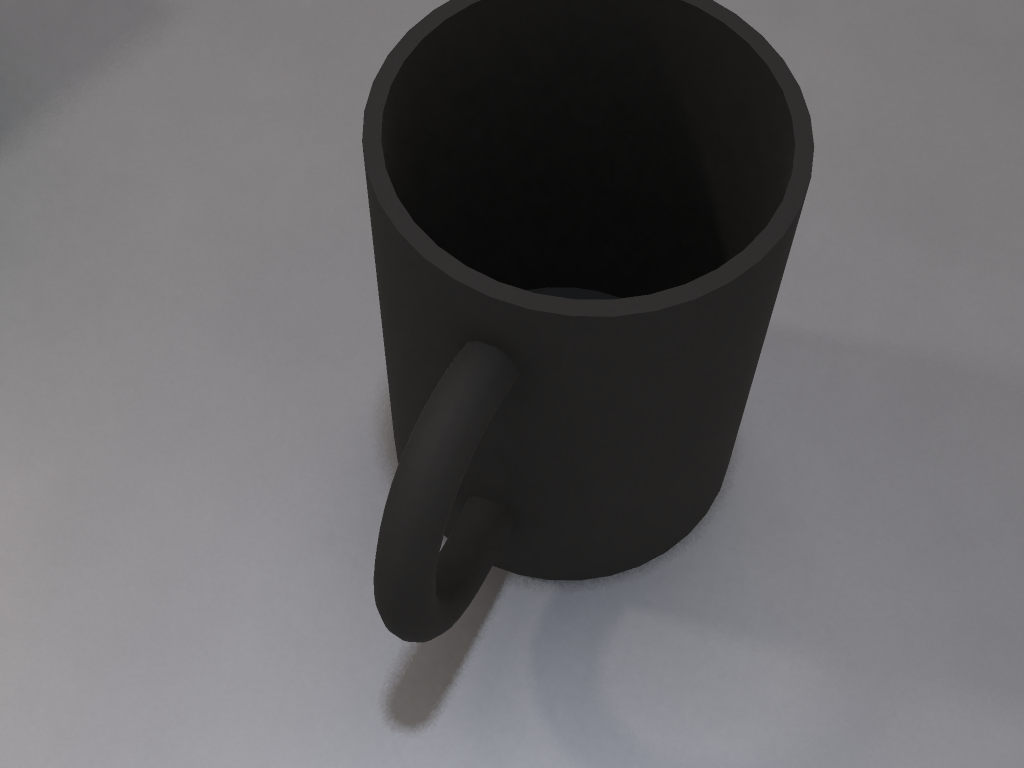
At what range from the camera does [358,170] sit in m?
0.360

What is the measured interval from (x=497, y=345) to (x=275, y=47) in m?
0.172

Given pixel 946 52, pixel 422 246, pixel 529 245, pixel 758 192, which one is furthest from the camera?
pixel 946 52

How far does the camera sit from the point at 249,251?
13.67 inches

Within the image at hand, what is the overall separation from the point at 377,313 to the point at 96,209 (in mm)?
72

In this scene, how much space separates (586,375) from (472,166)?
0.070 meters

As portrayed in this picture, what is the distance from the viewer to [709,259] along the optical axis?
30.3 centimetres

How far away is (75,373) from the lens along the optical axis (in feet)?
1.083

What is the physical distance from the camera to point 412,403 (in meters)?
0.276

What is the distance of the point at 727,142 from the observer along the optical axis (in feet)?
0.901

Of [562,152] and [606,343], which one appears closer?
[606,343]

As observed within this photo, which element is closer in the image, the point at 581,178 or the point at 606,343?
the point at 606,343

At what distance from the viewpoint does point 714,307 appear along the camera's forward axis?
0.761 feet

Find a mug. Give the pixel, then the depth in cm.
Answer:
[570, 207], 31.4 cm

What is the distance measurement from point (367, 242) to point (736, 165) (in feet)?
0.342

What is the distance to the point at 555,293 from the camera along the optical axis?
1.107 ft

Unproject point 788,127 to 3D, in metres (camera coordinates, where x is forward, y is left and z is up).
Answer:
(0.247, -0.045, 0.041)

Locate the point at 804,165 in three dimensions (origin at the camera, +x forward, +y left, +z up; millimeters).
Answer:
(240, -46, 34)
